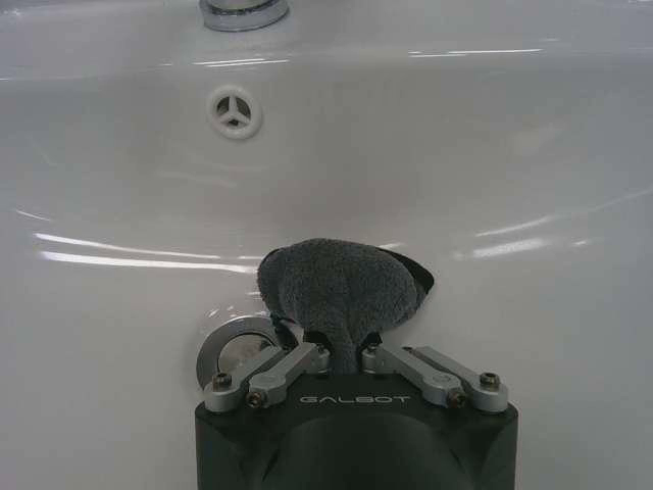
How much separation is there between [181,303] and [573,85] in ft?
0.816

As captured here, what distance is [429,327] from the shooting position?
0.753 feet

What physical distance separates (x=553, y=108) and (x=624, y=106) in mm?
31

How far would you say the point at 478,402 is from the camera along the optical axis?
0.381ft

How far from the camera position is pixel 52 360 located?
0.241m

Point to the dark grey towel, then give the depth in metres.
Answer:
(342, 288), 0.177 metres

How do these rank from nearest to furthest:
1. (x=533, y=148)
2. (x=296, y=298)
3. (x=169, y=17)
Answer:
(x=296, y=298)
(x=533, y=148)
(x=169, y=17)

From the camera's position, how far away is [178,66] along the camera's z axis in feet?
0.676

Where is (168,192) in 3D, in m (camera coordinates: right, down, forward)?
(-0.094, -0.034, 0.246)

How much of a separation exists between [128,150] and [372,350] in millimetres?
180

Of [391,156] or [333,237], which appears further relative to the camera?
[333,237]

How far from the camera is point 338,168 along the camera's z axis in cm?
22.8

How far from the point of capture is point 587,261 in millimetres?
222

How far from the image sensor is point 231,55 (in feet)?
0.679

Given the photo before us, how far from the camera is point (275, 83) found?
204 mm

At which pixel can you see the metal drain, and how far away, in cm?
[227,347], 23.9 cm

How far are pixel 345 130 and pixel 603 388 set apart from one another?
7.66 inches

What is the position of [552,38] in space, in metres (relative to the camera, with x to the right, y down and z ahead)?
(0.117, -0.105, 0.197)

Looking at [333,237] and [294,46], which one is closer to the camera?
[294,46]
